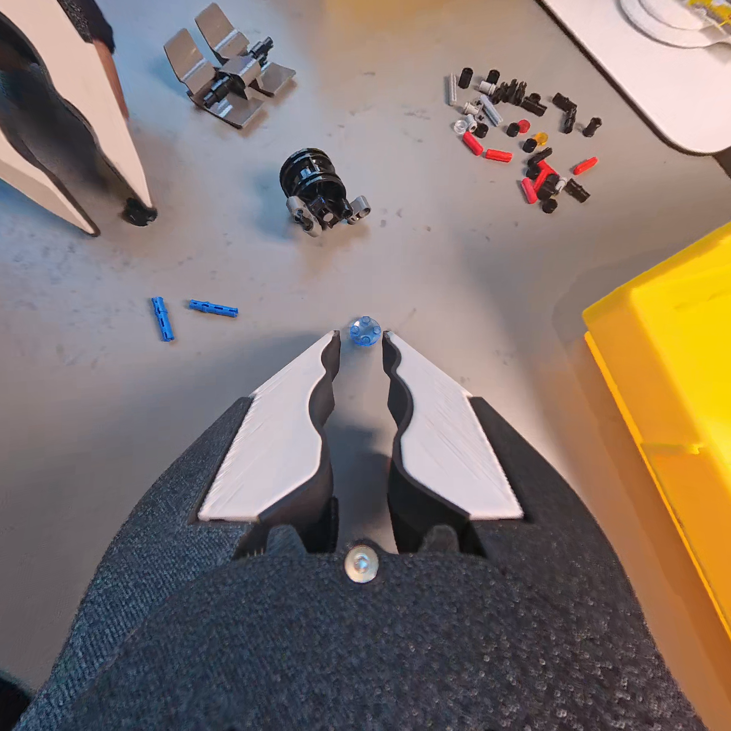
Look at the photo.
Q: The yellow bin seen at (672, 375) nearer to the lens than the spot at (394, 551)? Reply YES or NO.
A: YES
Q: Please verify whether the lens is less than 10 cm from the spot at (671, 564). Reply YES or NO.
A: NO
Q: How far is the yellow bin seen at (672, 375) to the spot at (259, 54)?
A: 27.8 cm
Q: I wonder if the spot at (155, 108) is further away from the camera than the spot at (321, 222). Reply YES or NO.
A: YES
